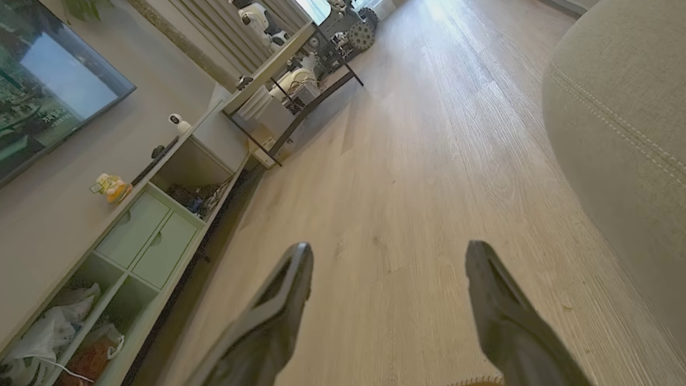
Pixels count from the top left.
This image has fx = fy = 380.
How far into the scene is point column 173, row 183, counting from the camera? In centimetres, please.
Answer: 250.3
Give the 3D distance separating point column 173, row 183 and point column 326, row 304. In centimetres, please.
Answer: 178.0
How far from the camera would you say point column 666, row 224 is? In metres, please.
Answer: 0.220
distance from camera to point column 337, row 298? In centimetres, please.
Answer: 104.6
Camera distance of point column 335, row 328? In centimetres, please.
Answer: 96.4
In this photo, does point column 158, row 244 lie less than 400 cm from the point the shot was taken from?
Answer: yes
